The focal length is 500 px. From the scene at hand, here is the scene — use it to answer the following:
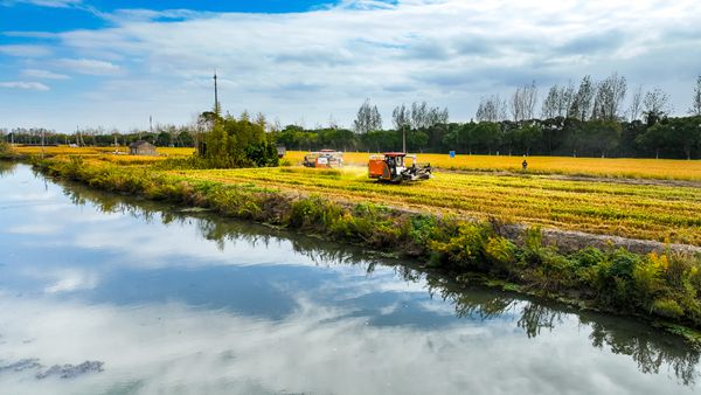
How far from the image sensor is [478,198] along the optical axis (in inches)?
808

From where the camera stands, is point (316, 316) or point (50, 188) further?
point (50, 188)

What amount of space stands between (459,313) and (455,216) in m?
4.47

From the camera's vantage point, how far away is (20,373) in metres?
7.52

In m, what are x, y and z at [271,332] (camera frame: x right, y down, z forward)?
(-1.42, 2.43, 8.97)

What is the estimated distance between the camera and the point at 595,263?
10344mm

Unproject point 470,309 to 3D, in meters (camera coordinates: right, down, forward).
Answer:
(2.49, 2.32, 10.38)

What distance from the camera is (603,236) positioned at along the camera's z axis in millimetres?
12047

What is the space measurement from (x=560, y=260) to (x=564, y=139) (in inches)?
2672

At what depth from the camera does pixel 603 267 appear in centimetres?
979

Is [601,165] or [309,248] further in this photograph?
[601,165]

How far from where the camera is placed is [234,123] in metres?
47.0

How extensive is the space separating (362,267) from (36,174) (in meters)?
48.6

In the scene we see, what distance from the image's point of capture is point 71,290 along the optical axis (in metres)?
11.7

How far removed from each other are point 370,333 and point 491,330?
7.52 feet

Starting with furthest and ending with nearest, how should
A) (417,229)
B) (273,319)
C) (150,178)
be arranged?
(150,178), (417,229), (273,319)

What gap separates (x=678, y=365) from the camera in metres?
7.85

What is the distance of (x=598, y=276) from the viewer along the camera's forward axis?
9867 mm

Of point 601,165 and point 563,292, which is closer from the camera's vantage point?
point 563,292

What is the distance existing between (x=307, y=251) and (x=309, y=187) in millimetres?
11403

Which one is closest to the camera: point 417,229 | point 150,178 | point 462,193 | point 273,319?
point 273,319

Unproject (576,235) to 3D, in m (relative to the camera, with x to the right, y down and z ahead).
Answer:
(5.51, 0.93, 12.16)

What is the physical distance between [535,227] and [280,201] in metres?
11.6
